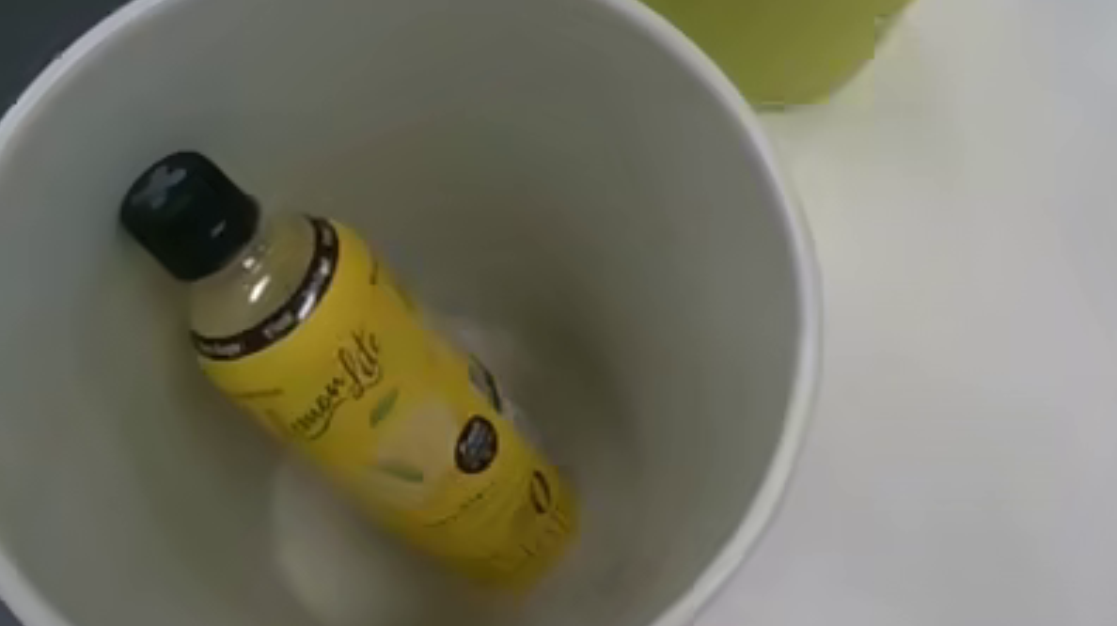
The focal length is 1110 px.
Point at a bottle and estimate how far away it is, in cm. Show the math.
Location: (359, 401)
Endpoints: (280, 436), (414, 303)
Apparent size = √((414 − 280)² + (436 − 303)²) = 189 px
Real size ≈ 5.7 cm
Distance = focal length × real size ÷ apparent size = 1110 × 5.7 ÷ 189 = 33.5 cm
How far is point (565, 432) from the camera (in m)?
0.463
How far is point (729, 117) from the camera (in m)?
0.286
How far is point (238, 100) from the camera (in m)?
0.317
